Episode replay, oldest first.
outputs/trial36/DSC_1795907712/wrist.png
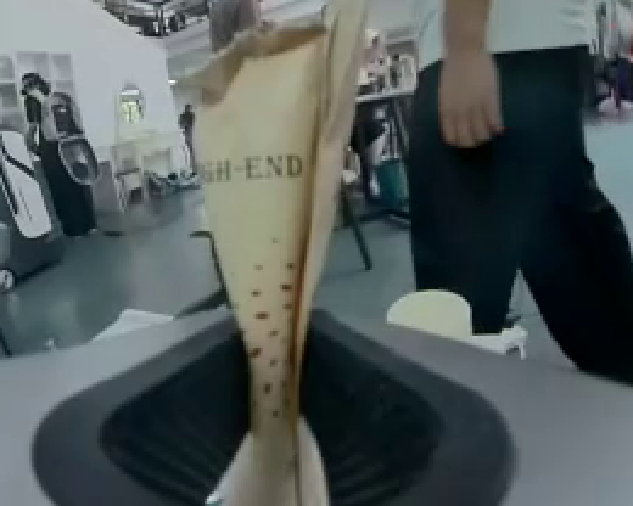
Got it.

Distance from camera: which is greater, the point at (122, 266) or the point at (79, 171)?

Comparing the point at (122, 266) with the point at (79, 171), the object at greater depth is the point at (79, 171).

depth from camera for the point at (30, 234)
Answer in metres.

Looking through the camera, the point at (30, 234) is about 2.16 m away.

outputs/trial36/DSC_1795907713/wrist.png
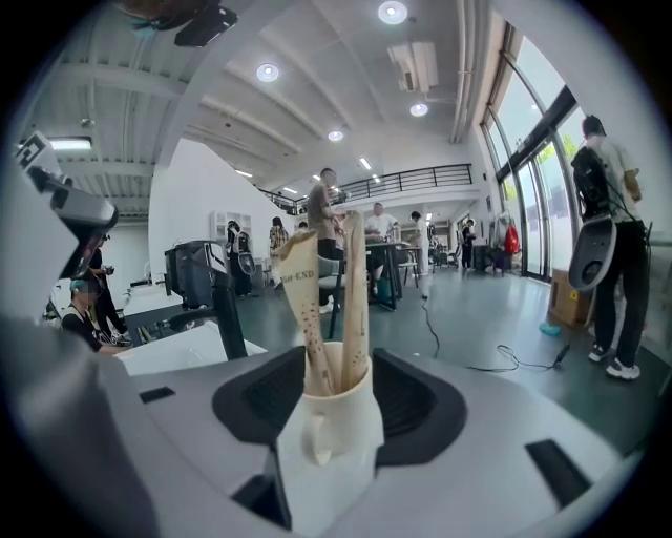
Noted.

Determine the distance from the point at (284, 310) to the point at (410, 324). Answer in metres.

Measured point to point, the point at (284, 310) and the point at (410, 324) are 1.64 m apart.

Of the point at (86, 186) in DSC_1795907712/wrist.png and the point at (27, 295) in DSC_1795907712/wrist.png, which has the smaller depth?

Looking at the point at (86, 186) in DSC_1795907712/wrist.png and the point at (27, 295) in DSC_1795907712/wrist.png, what sits nearer the lens is the point at (27, 295) in DSC_1795907712/wrist.png.

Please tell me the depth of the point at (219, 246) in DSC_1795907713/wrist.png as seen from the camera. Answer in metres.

The camera sees the point at (219, 246) in DSC_1795907713/wrist.png at a depth of 2.19 m.

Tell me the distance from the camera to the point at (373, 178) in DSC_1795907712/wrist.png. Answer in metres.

The estimated depth of the point at (373, 178) in DSC_1795907712/wrist.png from the camera is 2.50 m.

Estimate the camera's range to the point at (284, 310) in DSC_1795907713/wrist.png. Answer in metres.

The point at (284, 310) in DSC_1795907713/wrist.png is at a depth of 2.15 m.

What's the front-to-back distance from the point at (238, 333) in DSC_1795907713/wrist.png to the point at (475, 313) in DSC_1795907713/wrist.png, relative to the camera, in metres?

Subtracting the depth of the point at (238, 333) in DSC_1795907713/wrist.png from that of the point at (475, 313) in DSC_1795907713/wrist.png gives 1.10 m.

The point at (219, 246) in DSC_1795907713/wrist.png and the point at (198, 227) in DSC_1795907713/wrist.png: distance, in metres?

Measured in 3D, the distance from the point at (219, 246) in DSC_1795907713/wrist.png to the point at (198, 227) in DSC_1795907713/wrist.png is 1.42 m.

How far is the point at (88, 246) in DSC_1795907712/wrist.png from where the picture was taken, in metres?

From the lens, the point at (88, 246) in DSC_1795907712/wrist.png is about 2.73 m away.

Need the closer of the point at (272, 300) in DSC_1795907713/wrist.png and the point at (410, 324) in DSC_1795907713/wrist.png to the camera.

Between the point at (272, 300) in DSC_1795907713/wrist.png and the point at (410, 324) in DSC_1795907713/wrist.png, the lens is nearest to the point at (410, 324) in DSC_1795907713/wrist.png.

